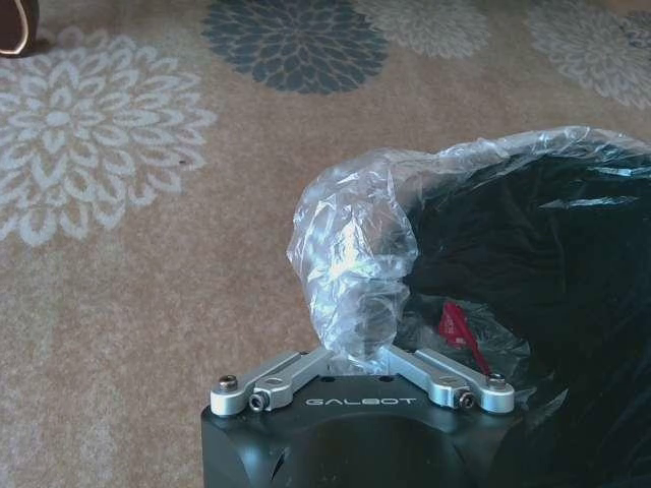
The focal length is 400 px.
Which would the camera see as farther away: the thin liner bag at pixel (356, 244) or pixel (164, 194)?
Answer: pixel (164, 194)
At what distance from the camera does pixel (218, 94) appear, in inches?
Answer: 26.6 inches
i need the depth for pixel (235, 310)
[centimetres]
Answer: 49.4 centimetres
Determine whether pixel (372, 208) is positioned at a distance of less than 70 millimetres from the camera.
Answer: nope
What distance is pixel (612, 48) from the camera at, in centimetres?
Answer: 102.0 centimetres
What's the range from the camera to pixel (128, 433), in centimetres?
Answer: 40.6 centimetres
